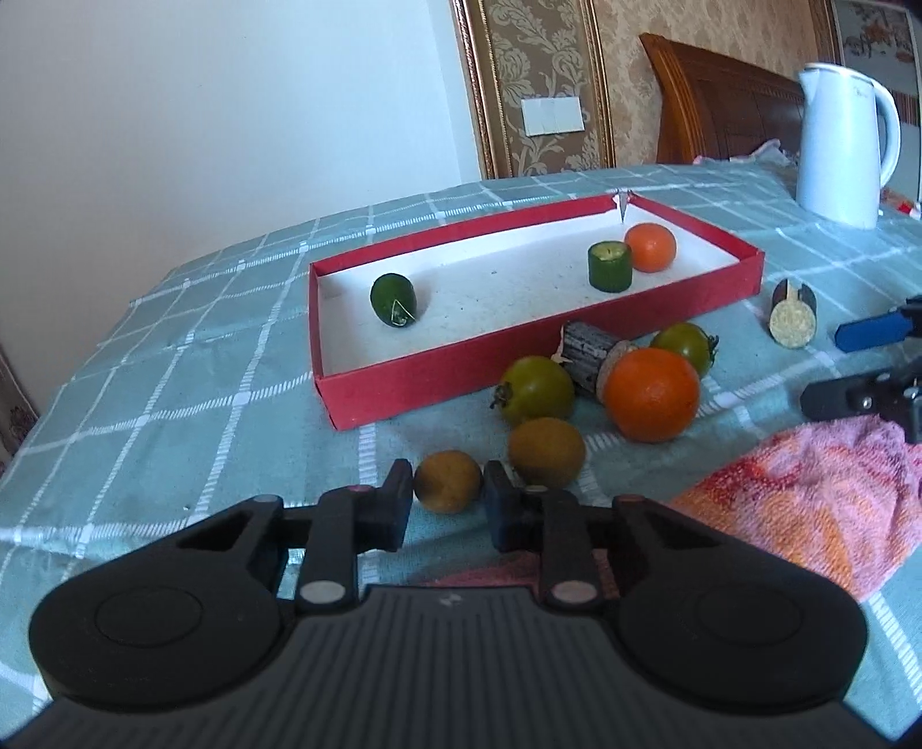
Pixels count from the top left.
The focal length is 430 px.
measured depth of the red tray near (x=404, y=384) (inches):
8.2
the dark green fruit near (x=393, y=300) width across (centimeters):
3.1
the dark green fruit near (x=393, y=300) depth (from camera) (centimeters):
27.7
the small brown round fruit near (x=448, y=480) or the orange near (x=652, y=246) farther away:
orange
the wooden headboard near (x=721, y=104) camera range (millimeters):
976
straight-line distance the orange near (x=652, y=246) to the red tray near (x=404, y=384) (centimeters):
21.5
